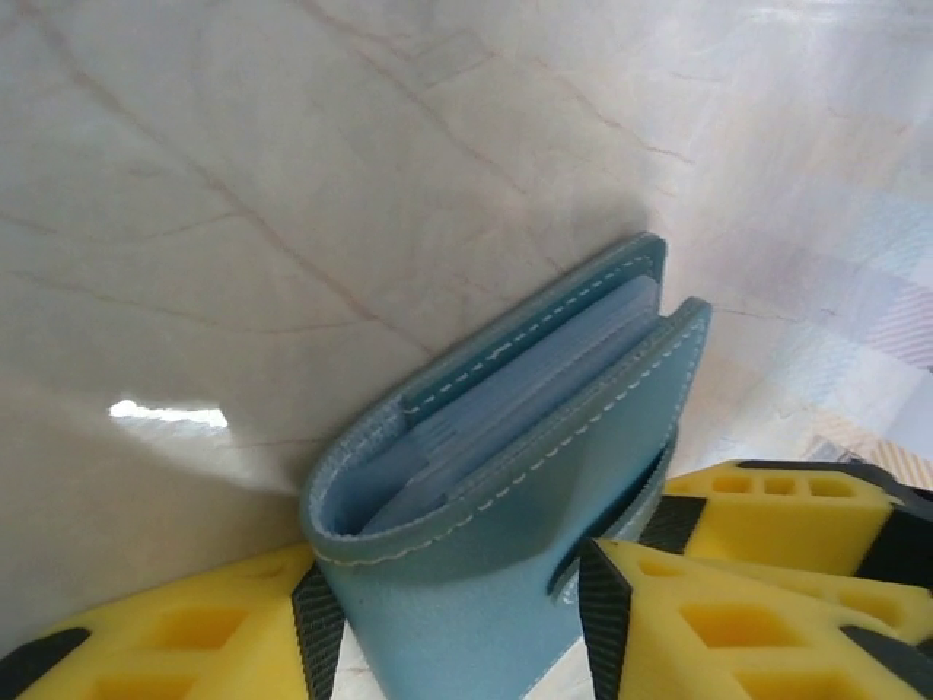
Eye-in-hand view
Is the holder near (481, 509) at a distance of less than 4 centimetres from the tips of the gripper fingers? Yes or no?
Yes.

